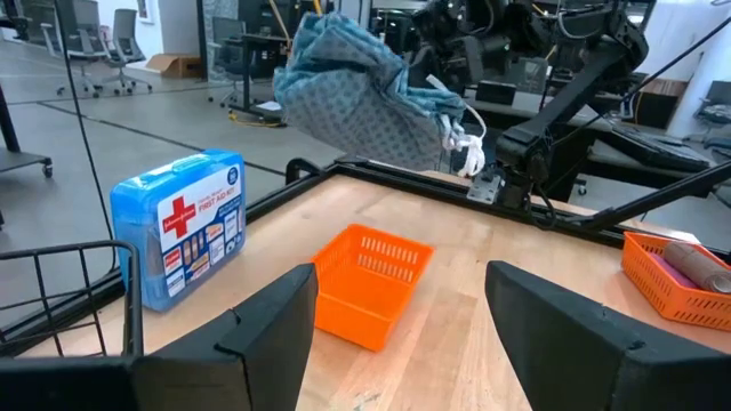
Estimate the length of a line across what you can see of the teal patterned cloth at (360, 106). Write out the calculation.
Physical span ≈ 14.3 cm
Edge pixels: (338, 148), (391, 52)
Span in pixels = √((391 - 338)² + (148 - 52)²) = 110 px
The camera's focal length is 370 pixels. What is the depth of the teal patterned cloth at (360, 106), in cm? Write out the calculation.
Depth = focal length × physical span / span in pixels = 370 × 14.3 / 110 = 48.1 cm
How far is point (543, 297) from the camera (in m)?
0.079
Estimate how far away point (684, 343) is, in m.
0.060
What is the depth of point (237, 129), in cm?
404.7
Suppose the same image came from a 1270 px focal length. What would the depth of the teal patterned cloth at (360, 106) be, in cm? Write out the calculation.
Depth = focal length × physical span / span in pixels = 1270 × 14.3 / 110 = 165.1 cm
